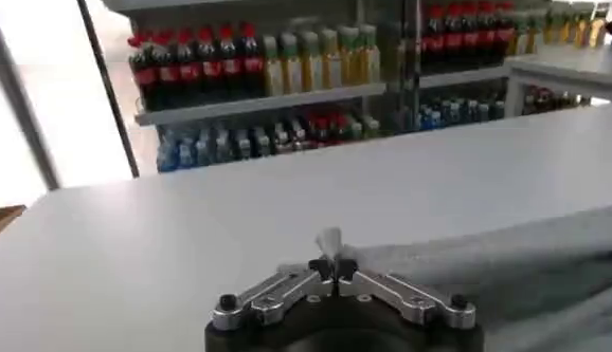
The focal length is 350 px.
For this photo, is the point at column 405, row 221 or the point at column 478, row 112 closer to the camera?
the point at column 405, row 221
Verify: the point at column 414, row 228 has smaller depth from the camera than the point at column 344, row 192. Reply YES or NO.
YES
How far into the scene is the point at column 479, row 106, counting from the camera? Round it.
1.42m
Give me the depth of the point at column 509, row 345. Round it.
0.20m
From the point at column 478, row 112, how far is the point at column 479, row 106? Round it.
0.03m
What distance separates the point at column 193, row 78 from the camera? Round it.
1.18m
